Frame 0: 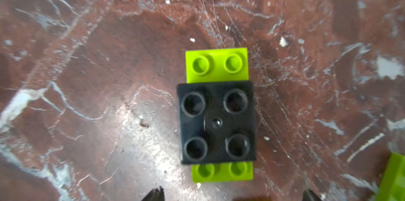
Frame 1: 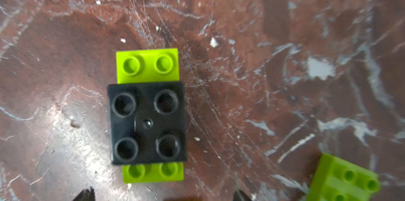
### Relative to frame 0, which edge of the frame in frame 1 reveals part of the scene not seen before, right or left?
right

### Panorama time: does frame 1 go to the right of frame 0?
yes

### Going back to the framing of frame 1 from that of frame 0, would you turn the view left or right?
right

